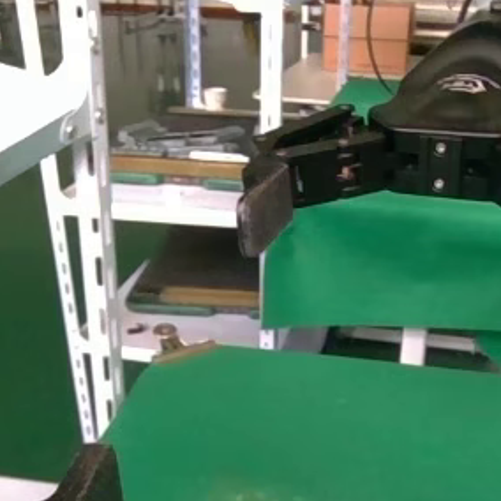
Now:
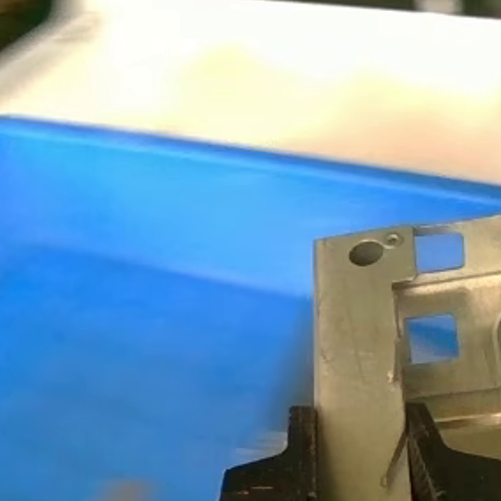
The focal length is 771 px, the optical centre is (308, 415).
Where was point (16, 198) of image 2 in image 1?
out of view
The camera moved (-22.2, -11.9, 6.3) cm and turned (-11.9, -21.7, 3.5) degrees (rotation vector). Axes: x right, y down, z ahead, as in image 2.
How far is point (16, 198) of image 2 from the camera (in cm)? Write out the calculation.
In image 1: out of view, so can't triangulate
Depth ≈ 54.1 cm
